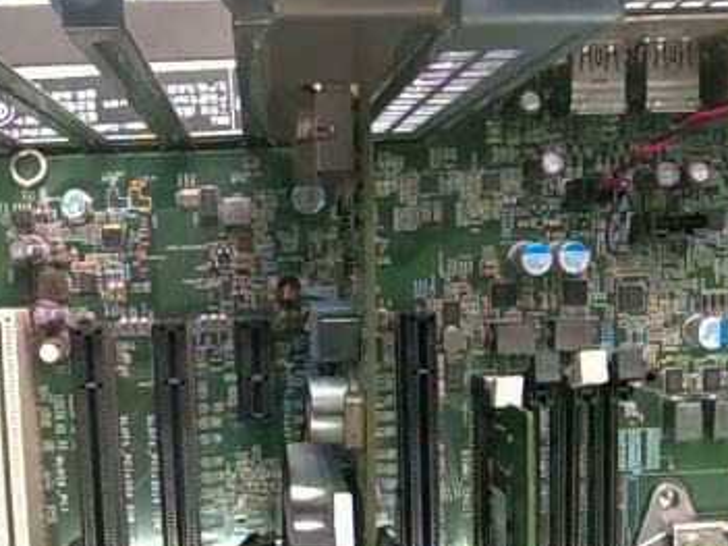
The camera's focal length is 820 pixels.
Of pixel (46, 100) and the green motherboard at (137, 229), the more remote from the camera is the green motherboard at (137, 229).
Of pixel (189, 497) and pixel (521, 28), the more remote from the camera is pixel (189, 497).
Of pixel (652, 30) and pixel (436, 100), the more remote from the camera is pixel (652, 30).
The estimated distance from pixel (521, 28) to the green motherboard at (137, 229) is 12.5cm.
Pixel (604, 426) has a depth from the camera of 21.6cm.
Pixel (465, 524) has a depth from the camera of 21.4cm.
